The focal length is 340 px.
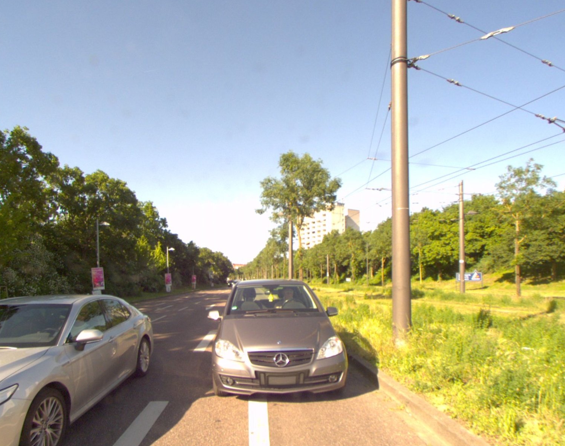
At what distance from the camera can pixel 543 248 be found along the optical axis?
116 feet

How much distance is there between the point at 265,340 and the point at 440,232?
167ft

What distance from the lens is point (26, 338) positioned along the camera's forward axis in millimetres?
4010

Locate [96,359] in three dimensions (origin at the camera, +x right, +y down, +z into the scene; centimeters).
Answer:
(-218, 156, 355)

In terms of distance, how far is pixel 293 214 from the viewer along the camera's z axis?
1848cm

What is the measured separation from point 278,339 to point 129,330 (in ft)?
8.38

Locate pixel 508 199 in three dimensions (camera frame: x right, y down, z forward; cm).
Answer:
(1276, -110, 2223)

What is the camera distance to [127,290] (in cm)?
3244

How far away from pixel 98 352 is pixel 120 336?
2.73 ft

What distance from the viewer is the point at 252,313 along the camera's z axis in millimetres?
6008

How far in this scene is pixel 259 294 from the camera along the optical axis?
5.43m

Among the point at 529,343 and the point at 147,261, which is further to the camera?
the point at 147,261

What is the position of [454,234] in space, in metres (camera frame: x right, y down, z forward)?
(22.90, 2.01, 50.64)

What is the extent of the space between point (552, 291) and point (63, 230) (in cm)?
4459

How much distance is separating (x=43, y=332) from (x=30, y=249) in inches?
848

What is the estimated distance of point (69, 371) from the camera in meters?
3.11

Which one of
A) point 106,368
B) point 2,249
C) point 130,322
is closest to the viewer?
point 106,368

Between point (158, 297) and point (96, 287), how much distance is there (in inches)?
504

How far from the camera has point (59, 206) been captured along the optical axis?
1199 inches

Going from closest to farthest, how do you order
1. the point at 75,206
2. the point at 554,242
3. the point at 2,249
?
the point at 2,249
the point at 75,206
the point at 554,242

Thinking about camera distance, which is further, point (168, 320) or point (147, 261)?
point (147, 261)

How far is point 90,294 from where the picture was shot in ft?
87.3

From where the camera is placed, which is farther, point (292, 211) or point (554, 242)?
point (554, 242)
